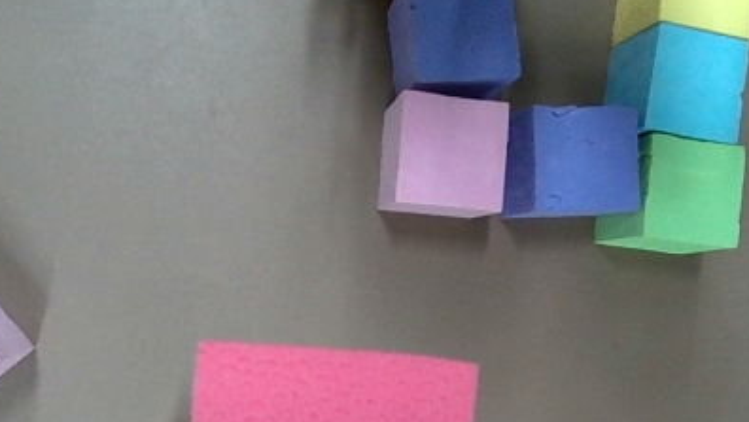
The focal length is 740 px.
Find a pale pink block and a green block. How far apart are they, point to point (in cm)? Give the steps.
Pale pink block: at (443, 142), depth ≈ 39.1 cm
Green block: at (691, 176), depth ≈ 41.6 cm
Difference across the image ≈ 14.4 cm
Depth difference = 41.6 - 39.1 = 2.5 cm
Straight-line distance = √(difference across the image² + depth difference²) = √(14.4² + 2.5²) = 14.6 cm
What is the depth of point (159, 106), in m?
0.43
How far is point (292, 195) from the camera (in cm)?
44.0
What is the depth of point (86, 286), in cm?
42.3
